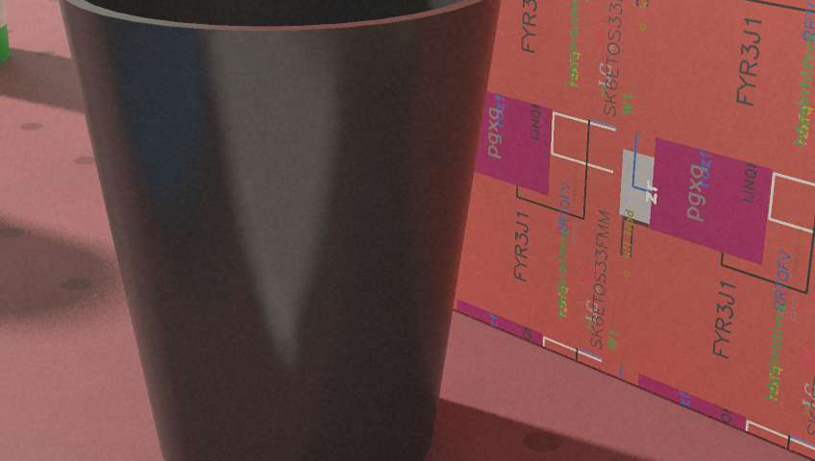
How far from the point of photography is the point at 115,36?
0.257 m

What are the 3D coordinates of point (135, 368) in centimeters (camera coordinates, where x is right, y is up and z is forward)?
(-6.9, -3.5, 35.8)

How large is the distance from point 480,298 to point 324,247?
0.118 meters

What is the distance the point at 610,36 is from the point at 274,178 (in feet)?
0.337

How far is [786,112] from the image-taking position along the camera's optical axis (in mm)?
298

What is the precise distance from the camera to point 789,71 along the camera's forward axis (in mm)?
294

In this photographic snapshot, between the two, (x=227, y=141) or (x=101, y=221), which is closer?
(x=227, y=141)

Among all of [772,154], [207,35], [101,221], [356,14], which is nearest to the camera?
[207,35]

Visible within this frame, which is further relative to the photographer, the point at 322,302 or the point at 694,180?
the point at 694,180

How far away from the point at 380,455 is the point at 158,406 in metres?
0.050

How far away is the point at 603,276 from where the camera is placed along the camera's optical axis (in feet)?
1.138

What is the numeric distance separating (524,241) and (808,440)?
0.289 ft

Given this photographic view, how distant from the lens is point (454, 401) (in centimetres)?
34.2

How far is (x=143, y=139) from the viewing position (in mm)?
265

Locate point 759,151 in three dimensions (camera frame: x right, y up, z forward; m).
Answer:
(0.076, 0.017, 0.305)

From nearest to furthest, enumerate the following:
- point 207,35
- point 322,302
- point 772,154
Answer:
point 207,35 → point 322,302 → point 772,154

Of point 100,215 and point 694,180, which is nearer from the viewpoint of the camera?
point 694,180

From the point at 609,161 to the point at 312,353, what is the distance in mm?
96

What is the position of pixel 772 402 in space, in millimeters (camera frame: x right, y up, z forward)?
(83, -39, 321)

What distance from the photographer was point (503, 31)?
348mm

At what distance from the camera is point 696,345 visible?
33.2 cm

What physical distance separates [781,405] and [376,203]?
0.372 feet

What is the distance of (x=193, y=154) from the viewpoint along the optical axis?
0.855 ft
